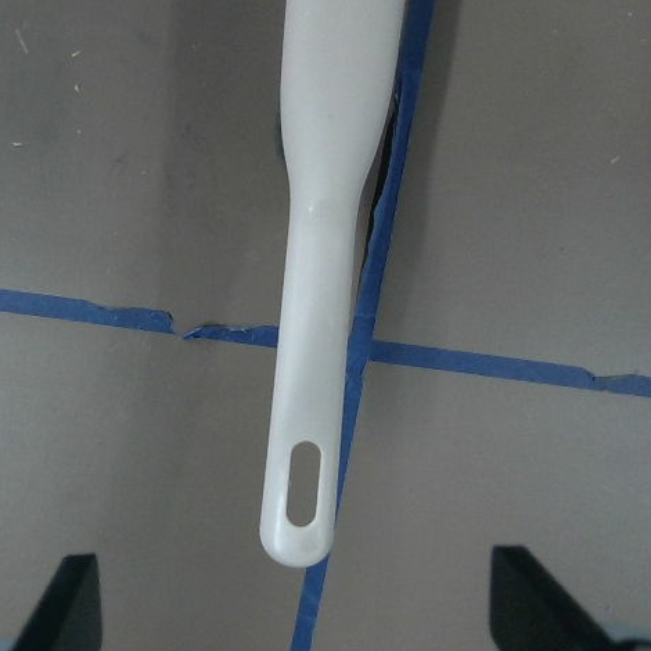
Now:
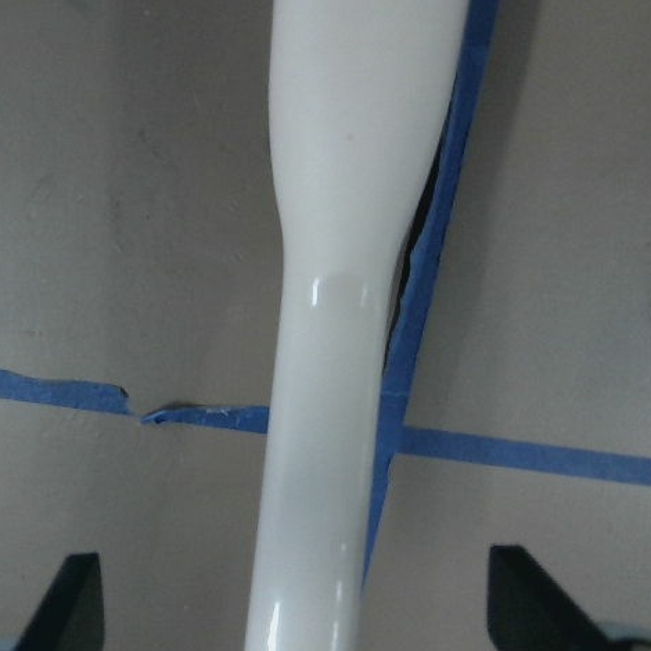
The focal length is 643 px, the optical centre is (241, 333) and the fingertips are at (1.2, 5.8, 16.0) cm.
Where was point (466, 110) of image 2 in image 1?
[408, 112]
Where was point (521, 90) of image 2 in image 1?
[444, 99]
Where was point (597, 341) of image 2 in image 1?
[507, 274]
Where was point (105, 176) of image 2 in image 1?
[161, 158]
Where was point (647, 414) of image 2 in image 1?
[546, 329]
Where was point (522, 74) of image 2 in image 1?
[445, 88]
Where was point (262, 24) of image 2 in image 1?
[271, 55]
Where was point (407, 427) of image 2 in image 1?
[375, 340]
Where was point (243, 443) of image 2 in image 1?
[256, 354]
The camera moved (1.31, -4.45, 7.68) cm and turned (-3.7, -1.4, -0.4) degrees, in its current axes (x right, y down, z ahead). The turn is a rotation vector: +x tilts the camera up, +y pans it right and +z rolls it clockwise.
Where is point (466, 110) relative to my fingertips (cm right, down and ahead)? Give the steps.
Match in image 1: (408, 112)
Lens distortion: small
Without the rotation = (408, 112) rotated by (3.7, 1.4, 0.4) degrees = (431, 64)
Disparity in y = 64 - 110 = -46 px
Pixels from centre = 64 - 333 = -269 px
Depth = (focal length * move down - pixels from centre * move ahead) / disparity = (643 * (-4.45) - (-269) * 7.68) / (-46) = (-2861.35 - (-2065.92)) / (-46) = -795.43 / (-46) = 17.3 cm
Right of the camera = (x - centre x) * depth / focal length = (466 - 241) * 17.3 / 643 = 6.1 cm
Down from the camera = (y - centre y) * depth / focal length = (110 - 333) * 17.3 / 643 = -6.0 cm
From the fingertips = (right, down, depth) - fingertips = (6.1, -6.0, 17.3) - (1.2, 5.8, 16.0) = (4.9, -11.8, 1.3) cm
Between the fingers? no
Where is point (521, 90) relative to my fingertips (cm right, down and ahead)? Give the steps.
Match in image 1: (444, 99)
Lens distortion: small
Without the rotation = (444, 99) rotated by (3.7, 1.4, 0.4) degrees = (469, 50)
Disparity in x = 469 - 521 = -52 px
Pixels from centre = 469 - 241 = 228 px
Depth = (focal length * move right - pixels from centre * move ahead) / disparity = (643 * 1.31 - 228 * 7.68) / (-52) = (842.33 - 1751.04) / (-52) = -908.71 / (-52) = 17.5 cm
Right of the camera = (x - centre x) * depth / focal length = (521 - 241) * 17.5 / 643 = 7.6 cm
Down from the camera = (y - centre y) * depth / focal length = (90 - 333) * 17.5 / 643 = -6.6 cm
From the fingertips = (right, down, depth) - fingertips = (7.6, -6.6, 17.5) - (1.2, 5.8, 16.0) = (6.4, -12.4, 1.5) cm
Between the fingers? no
